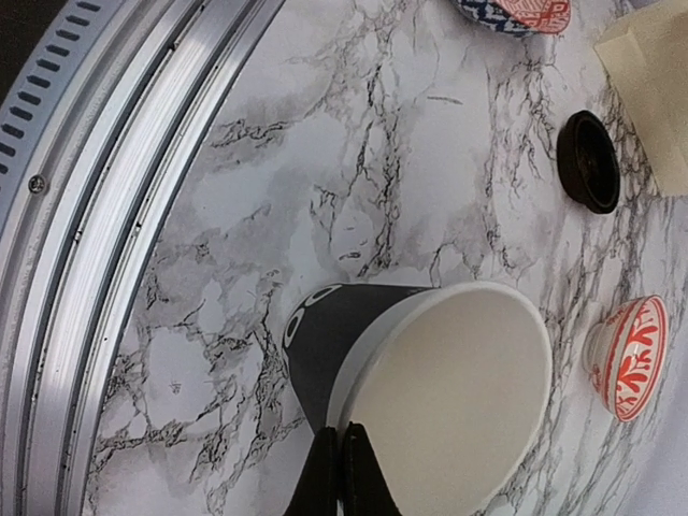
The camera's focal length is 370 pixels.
Of the two, the spot at (x=498, y=245) and the spot at (x=354, y=36), the farther is the spot at (x=498, y=245).
The z-distance from the camera to the spot at (x=42, y=260) is fifteen centimetres.
Checking the spot at (x=485, y=257) against the spot at (x=152, y=15), the one with less depth is the spot at (x=152, y=15).
Between the spot at (x=152, y=15) and the spot at (x=181, y=133), the distance is eight centimetres.
Relative to the camera, the spot at (x=181, y=133) sits at a depth of eighteen centimetres.
